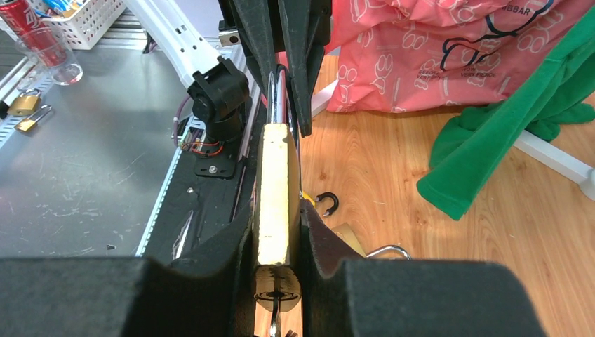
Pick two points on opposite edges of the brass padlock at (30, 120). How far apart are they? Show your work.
Physical size ~ 7.3 cm
Endpoints: (19, 131), (48, 105)
Apparent size = sqrt((48 - 19)**2 + (131 - 105)**2) = 39 px
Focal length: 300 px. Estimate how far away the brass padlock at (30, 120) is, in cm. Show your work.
Distance = focal length * physical size / apparent size = 300 * 7.3 / 39 = 56.2 cm
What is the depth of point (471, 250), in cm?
44.1
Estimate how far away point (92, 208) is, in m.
0.487
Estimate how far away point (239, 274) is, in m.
0.090
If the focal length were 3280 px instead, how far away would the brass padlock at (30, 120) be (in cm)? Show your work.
Distance = focal length * physical size / apparent size = 3280 * 7.3 / 39 = 613.9 cm
